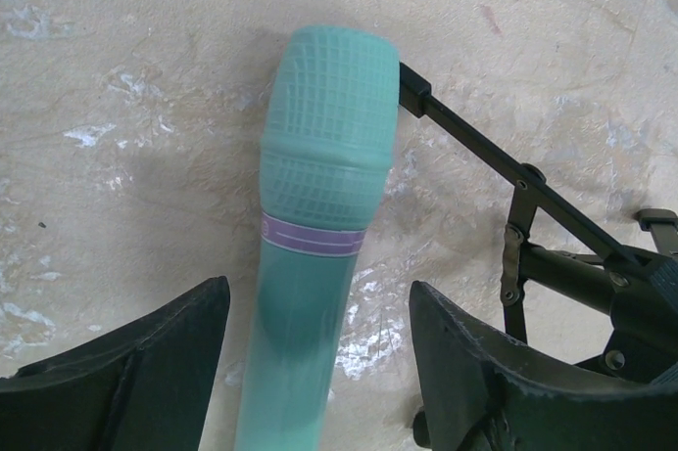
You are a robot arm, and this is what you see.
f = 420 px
Find: distance between gripper tips and the teal plastic microphone at (332, 108).
(A) 62 mm
(B) 115 mm
(C) 18 mm
(D) 33 mm
(A)
